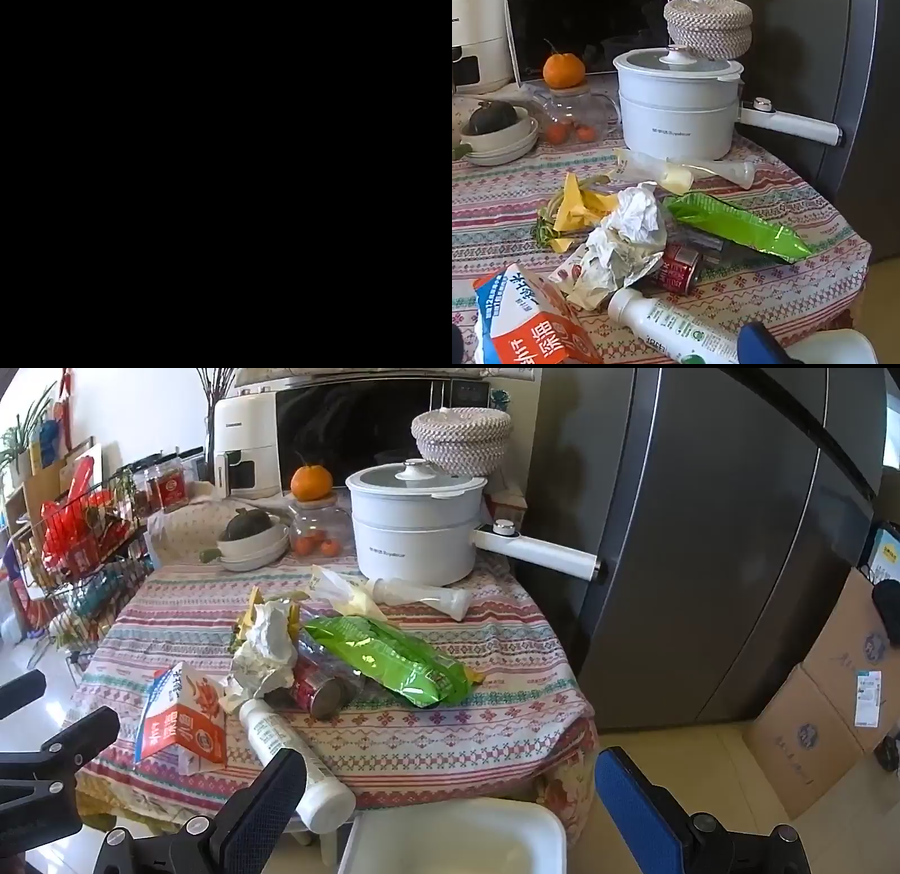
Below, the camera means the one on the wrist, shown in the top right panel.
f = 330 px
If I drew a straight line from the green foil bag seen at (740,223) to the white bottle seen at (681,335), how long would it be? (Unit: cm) approx. 13.7 centimeters
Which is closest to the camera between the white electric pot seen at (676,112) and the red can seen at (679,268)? the red can
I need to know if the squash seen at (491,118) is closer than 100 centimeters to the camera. yes
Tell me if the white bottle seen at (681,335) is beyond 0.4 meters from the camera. no
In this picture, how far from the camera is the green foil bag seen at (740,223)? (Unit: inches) approx. 13.7 inches
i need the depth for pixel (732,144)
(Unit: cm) approx. 66.4 centimeters
